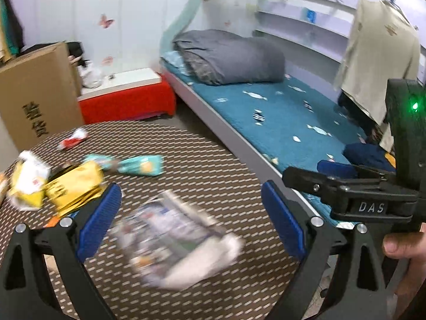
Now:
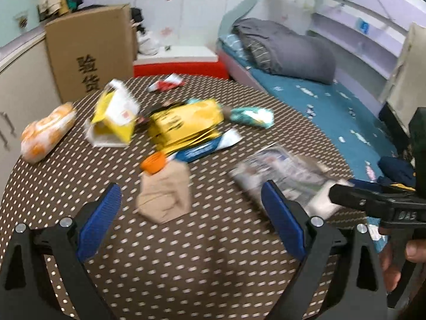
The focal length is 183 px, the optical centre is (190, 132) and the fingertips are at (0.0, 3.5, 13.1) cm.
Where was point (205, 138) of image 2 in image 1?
[89, 199]
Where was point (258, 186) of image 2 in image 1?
[130, 245]
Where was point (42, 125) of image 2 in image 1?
out of view
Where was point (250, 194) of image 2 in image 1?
[124, 251]
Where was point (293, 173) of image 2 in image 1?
[174, 228]
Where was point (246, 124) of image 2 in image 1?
[136, 175]
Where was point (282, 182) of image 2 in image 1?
[157, 239]
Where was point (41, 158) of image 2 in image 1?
out of view
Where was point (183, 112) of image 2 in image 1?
[67, 180]
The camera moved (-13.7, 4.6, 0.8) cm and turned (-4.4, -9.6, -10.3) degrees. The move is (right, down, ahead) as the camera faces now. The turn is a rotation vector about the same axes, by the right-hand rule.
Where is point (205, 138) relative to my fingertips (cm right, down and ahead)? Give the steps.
In image 1: (89, 199)
Lens distortion: too large to triangulate
Estimated depth ≈ 23.6 cm
Right of the camera = (x - centre x) × depth / focal length = (205 - 190) × 23.6 / 183 = 1.9 cm
Down from the camera = (y - centre y) × depth / focal length = (138 - 132) × 23.6 / 183 = 0.8 cm
Offset = (right, down, depth) - fingertips = (1.9, 0.8, 23.6) - (0.0, 3.5, 13.1) = (1.9, -2.7, 10.5) cm
Between the fingers? no
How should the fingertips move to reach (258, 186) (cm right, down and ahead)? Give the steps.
In image 1: (130, 245)
Lens distortion: too large to triangulate
Estimated depth ≈ 18.7 cm
Right of the camera ≈ 7.6 cm
Down from the camera ≈ 5.9 cm
Offset = (right, down, depth) - fingertips = (7.6, 5.9, 18.7) - (0.0, 3.5, 13.1) = (7.6, 2.4, 5.6) cm
Between the fingers? no
